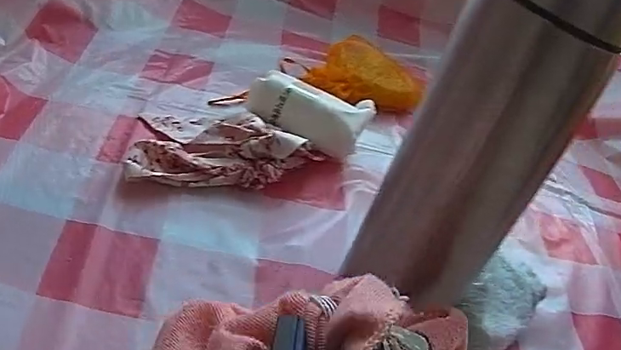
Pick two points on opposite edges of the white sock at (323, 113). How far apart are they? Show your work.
Actual span ≈ 8.5 cm
Endpoints: (256, 78), (360, 133)
Apparent span = √((360 − 256)² + (133 − 78)²) = 118 px
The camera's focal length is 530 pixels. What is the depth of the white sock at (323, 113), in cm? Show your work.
Distance = focal length × actual span / apparent span = 530 × 8.5 / 118 = 38.2 cm
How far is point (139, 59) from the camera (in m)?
0.416
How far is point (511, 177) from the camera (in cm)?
19.0
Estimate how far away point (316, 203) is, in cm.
34.5
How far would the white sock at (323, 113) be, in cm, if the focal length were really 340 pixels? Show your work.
Distance = focal length × actual span / apparent span = 340 × 8.5 / 118 = 24.5 cm
